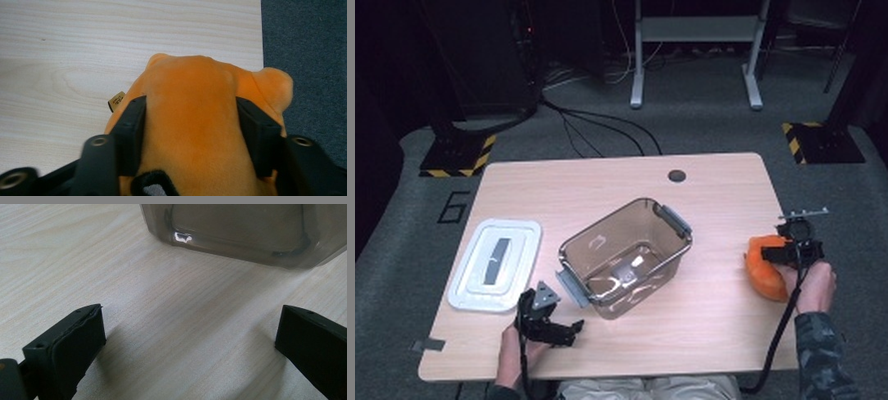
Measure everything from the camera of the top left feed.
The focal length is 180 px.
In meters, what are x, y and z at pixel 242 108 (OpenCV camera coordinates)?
(0.034, 0.006, 0.088)

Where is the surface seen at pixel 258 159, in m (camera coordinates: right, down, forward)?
(0.036, 0.026, 0.074)

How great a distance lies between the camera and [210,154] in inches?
2.94

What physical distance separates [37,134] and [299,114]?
95.4cm

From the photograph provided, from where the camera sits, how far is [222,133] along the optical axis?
3.15 inches

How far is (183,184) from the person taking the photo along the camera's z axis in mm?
70

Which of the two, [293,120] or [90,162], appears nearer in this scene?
[90,162]

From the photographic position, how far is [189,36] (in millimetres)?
208

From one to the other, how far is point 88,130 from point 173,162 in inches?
5.14

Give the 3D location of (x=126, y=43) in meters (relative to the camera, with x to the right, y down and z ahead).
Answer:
(-0.053, -0.062, 0.203)

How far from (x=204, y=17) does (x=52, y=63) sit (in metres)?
0.182

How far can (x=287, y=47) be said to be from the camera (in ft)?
2.973

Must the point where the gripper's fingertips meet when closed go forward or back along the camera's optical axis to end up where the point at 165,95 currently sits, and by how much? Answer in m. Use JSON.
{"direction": "back", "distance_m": 0.022}

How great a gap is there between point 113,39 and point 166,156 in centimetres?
17.2

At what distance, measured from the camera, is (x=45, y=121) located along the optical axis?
176 mm

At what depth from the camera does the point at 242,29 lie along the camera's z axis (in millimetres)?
211

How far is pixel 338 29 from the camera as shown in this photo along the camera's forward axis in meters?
0.940

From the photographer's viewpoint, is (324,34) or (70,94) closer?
(70,94)

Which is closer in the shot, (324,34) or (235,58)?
(235,58)

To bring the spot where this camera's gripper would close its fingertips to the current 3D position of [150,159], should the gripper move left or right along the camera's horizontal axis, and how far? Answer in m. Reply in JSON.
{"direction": "left", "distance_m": 0.019}

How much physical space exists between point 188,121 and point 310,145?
0.155ft

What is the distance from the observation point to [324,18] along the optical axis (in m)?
0.960

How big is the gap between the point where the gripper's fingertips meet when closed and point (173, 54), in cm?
10.4

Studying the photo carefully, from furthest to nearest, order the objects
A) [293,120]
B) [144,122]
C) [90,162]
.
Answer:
[293,120] > [144,122] > [90,162]

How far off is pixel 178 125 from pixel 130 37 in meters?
0.158

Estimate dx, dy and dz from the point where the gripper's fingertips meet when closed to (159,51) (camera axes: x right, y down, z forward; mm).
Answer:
(-24, -59, 88)

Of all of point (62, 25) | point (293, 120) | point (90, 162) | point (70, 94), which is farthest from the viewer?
point (293, 120)
